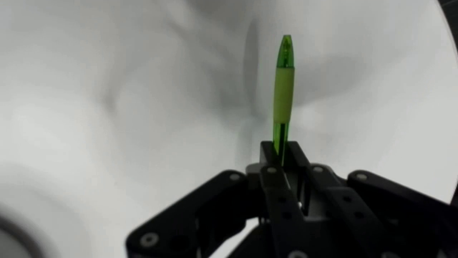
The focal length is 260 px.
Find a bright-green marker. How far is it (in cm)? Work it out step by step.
Position in the image: (284, 93)
Opposite edges: (273, 99), (292, 100)
Span in pixels = √((292 − 273)² + (100 − 99)²) = 19 px
Real span ≈ 1.1 cm
Distance = focal length × real span ÷ span in pixels = 260 × 1.1 ÷ 19 = 15.1 cm
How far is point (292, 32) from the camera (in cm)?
19.6
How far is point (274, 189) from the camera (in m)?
0.105
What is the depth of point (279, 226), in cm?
8.2
